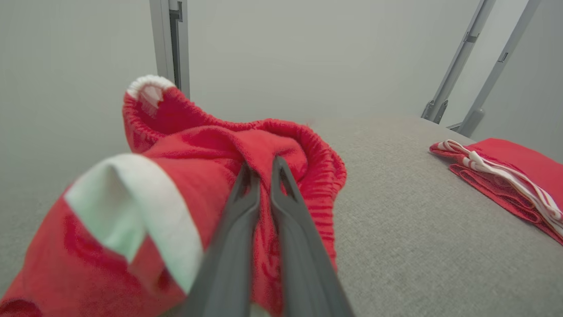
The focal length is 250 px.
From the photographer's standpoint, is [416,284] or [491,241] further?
[491,241]

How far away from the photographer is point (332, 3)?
1.968 feet

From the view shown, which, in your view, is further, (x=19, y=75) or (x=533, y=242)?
(x=19, y=75)

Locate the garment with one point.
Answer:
(113,236)

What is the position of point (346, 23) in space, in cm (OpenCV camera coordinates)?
(17.3, -35.6, 65.4)

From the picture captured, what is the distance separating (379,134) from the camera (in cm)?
41.1

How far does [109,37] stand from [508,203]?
616 millimetres

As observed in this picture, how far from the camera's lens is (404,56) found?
0.848m

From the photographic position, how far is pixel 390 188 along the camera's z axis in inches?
11.21

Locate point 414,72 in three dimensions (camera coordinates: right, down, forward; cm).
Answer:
(49.1, -31.7, 92.4)

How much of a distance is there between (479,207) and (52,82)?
637mm

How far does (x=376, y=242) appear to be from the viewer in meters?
0.216

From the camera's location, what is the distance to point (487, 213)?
27.7 centimetres

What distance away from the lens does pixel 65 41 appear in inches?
14.51

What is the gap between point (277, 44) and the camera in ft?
1.910

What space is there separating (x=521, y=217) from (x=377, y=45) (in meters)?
0.632

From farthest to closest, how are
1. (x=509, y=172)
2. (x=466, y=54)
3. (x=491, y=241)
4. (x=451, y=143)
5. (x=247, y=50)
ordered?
(x=466, y=54) → (x=247, y=50) → (x=451, y=143) → (x=509, y=172) → (x=491, y=241)

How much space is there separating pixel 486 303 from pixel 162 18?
0.565 metres
